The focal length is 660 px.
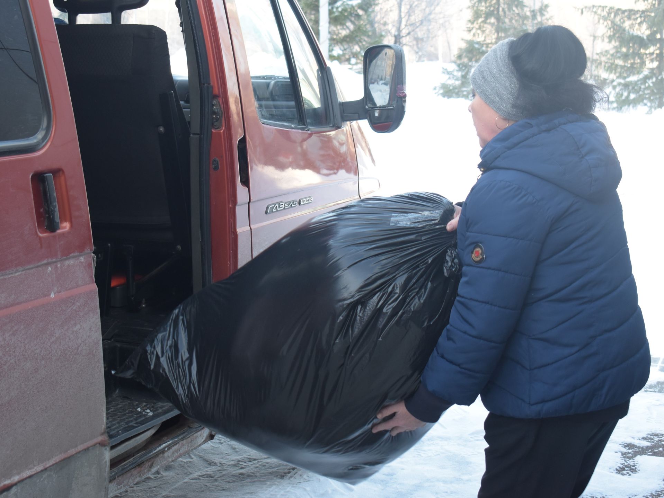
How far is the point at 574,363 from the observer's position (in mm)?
1656

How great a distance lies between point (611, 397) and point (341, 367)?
715 mm

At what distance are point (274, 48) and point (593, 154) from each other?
70.5 inches

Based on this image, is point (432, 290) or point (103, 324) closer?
point (432, 290)

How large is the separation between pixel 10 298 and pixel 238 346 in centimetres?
64

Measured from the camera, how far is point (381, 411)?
1.87 m

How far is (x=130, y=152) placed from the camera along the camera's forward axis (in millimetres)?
2768

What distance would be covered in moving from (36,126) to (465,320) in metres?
1.19

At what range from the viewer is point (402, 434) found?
6.71ft

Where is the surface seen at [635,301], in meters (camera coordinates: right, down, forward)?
(0.83, 0.14, 1.80)

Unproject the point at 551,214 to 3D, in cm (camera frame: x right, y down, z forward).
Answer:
(52, -8, 157)

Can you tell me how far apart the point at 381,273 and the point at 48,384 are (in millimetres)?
918

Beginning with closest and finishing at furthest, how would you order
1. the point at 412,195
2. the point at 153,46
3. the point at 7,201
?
the point at 7,201 < the point at 412,195 < the point at 153,46

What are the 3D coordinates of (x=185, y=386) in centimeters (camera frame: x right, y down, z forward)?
(-46, 43, 205)

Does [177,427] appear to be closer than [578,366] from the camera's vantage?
No

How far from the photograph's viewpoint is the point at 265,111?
2.77 metres

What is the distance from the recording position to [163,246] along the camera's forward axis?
292 centimetres

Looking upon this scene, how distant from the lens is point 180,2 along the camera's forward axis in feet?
8.09

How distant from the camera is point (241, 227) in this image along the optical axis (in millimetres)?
2582

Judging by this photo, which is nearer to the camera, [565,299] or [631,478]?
[565,299]

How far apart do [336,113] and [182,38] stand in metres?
0.80

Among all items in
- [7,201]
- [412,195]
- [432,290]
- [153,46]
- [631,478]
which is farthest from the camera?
[631,478]

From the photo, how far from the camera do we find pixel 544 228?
1.57 meters
